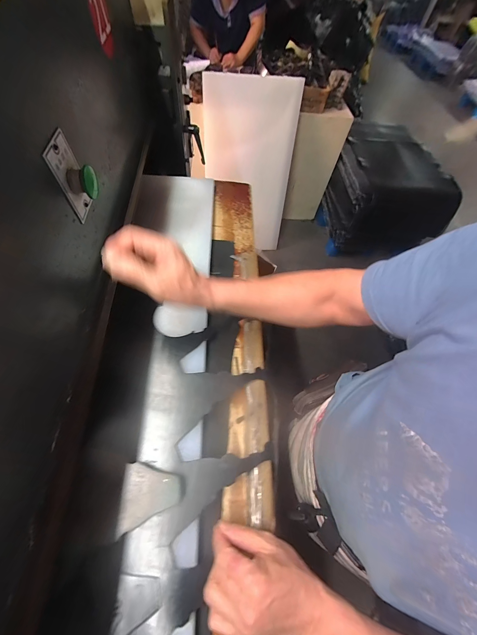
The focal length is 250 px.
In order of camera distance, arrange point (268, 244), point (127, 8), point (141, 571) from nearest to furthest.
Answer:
point (141, 571) < point (127, 8) < point (268, 244)

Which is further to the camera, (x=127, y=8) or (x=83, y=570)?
(x=127, y=8)

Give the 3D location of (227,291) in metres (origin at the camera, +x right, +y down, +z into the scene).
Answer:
(-0.015, -0.035, 0.346)

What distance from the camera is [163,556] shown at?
0.299 m

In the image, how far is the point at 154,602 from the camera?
280 millimetres

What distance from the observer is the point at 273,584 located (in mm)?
264

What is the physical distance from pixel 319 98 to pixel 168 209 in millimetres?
1311

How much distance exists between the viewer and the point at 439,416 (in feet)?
0.712

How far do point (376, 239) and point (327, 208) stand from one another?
40.8 cm

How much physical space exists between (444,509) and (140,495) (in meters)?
0.311

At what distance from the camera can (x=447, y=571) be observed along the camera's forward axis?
19.9 centimetres

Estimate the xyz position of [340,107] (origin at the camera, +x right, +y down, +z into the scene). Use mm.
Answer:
(577, -1186, 1420)

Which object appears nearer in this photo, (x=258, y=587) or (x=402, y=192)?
(x=258, y=587)

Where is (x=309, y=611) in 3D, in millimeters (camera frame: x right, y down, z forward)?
(77, 316, 271)

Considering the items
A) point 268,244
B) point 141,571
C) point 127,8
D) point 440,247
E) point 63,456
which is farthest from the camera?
point 268,244

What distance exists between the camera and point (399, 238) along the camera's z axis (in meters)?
1.552

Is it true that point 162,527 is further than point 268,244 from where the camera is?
No

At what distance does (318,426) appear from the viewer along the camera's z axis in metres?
0.447

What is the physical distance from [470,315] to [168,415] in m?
0.374

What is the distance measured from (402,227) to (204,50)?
1691 mm

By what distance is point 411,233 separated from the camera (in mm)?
1514

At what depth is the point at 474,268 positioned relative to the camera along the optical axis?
206mm

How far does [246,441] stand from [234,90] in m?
1.579
